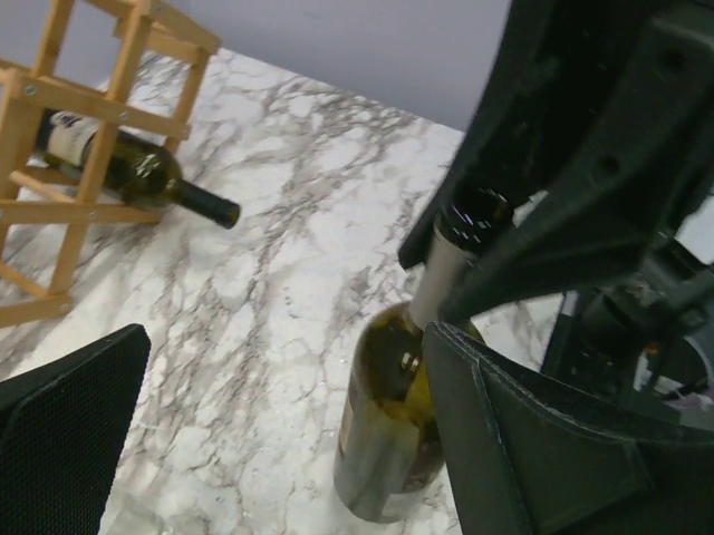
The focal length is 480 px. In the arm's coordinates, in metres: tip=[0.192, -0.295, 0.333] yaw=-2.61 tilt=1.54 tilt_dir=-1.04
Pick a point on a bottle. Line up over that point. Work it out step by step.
Bottle: pixel (144, 183)
Spot straight below the gripper: (291, 533)
Error right in the image ~ -0.159 m
Error up in the image ~ 0.313 m
Image right, in the arm's axes = (cos(yaw), sin(yaw)) = (cos(-2.61), sin(-2.61)) = (-0.862, -0.507)
Image up, in the arm's axes = (-sin(yaw), cos(yaw)) = (0.507, -0.862)
Move = error right * image right + error up * image up = -0.159 * (-0.862, -0.507) + 0.313 * (0.507, -0.862) = (0.296, -0.189) m
Goal = tip + move = (0.192, -0.295) + (0.296, -0.189) = (0.488, -0.484) m
Length of the move = sqrt(0.296**2 + (-0.189)**2) = 0.351 m
Lined up before the move (within 0.02 m)? 0.351 >= 0.02, so no
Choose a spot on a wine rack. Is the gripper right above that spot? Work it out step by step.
Wine rack: pixel (48, 211)
Spot straight below the gripper: (291, 533)
Error right in the image ~ -0.224 m
Error up in the image ~ 0.239 m
Image right, in the arm's axes = (cos(yaw), sin(yaw)) = (cos(-2.61), sin(-2.61)) = (-0.862, -0.507)
Image up, in the arm's axes = (-sin(yaw), cos(yaw)) = (0.507, -0.862)
Move = error right * image right + error up * image up = -0.224 * (-0.862, -0.507) + 0.239 * (0.507, -0.862) = (0.314, -0.092) m
Goal = tip + move = (0.192, -0.295) + (0.314, -0.092) = (0.506, -0.387) m
Length of the move = sqrt(0.314**2 + (-0.092)**2) = 0.327 m
Lined up (within 0.02 m)? 0.327 >= 0.02, so no
